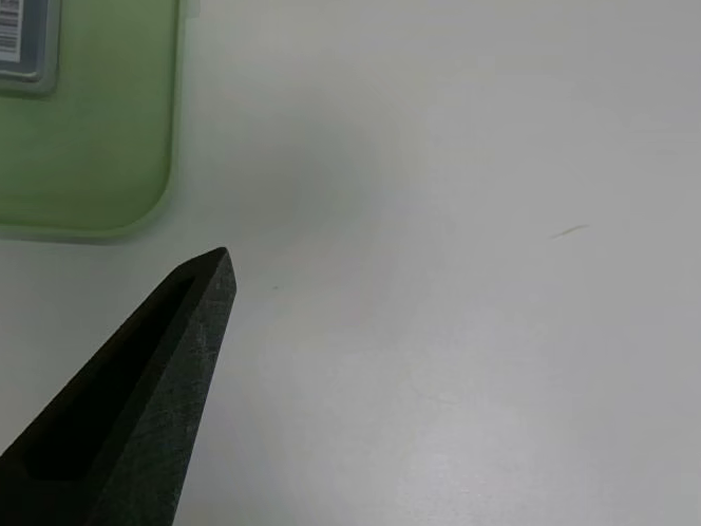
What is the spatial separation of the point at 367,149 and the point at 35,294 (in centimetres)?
17.0

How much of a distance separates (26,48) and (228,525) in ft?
0.774

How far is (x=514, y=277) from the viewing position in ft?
1.151

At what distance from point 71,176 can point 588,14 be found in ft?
0.897

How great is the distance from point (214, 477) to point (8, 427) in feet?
0.313

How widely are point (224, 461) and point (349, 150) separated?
16.4cm

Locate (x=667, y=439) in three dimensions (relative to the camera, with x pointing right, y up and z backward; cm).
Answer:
(17.4, -9.7, -35.2)

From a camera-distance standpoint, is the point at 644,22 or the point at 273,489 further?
the point at 644,22

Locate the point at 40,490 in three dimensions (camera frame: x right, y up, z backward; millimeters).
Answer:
(-32, -24, -74)

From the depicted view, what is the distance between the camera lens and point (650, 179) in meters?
0.359

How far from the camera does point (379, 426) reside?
342 millimetres

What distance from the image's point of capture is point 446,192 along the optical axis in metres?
0.351

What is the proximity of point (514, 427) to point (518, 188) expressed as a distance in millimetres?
125

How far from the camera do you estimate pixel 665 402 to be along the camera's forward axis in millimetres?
353

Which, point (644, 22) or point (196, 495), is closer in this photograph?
point (196, 495)

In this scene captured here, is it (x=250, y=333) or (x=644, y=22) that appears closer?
(x=250, y=333)

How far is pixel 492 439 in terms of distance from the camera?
1.134ft

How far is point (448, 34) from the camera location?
35.5cm

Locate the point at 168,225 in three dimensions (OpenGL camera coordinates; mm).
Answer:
(-85, 17, -341)

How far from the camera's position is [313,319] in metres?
0.343

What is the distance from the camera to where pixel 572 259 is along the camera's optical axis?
35.3 centimetres
